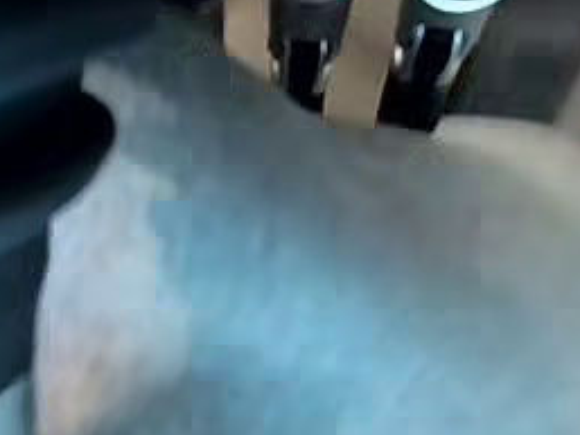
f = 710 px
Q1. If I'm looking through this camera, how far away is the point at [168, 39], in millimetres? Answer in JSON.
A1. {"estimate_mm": 115}

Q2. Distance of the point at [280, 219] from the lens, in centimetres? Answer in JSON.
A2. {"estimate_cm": 11.3}

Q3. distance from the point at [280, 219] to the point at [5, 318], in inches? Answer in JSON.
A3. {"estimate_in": 2.4}

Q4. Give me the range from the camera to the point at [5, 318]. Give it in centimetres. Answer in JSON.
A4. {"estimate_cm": 5.6}

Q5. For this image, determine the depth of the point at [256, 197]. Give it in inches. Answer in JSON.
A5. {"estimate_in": 4.5}

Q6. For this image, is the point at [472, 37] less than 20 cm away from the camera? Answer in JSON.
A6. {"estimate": true}

